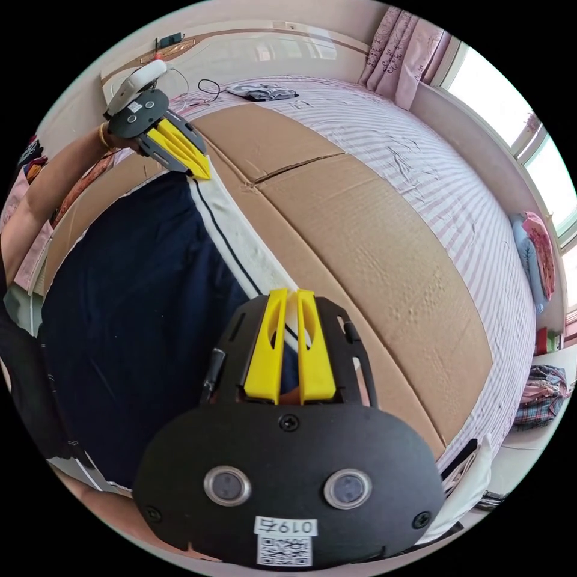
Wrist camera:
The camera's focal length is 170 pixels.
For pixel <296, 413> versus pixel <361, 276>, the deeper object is pixel <361, 276>.
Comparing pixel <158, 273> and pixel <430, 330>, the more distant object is pixel <430, 330>.
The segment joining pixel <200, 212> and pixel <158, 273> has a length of 13.1 cm.
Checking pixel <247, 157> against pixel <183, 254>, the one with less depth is pixel <183, 254>.
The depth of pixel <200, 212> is 26.3 cm.
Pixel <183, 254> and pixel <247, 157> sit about 32.0 cm from each other.
